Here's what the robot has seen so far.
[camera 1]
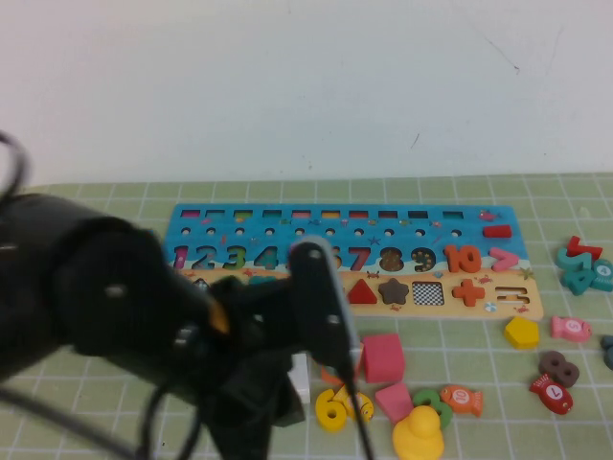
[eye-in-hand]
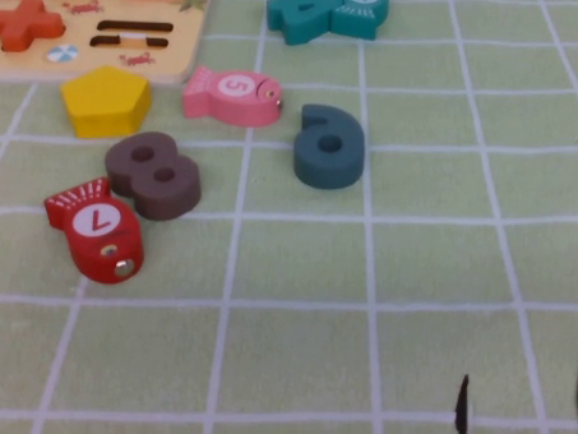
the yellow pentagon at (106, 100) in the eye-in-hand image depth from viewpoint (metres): 0.376
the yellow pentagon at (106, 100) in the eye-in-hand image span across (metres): 0.042
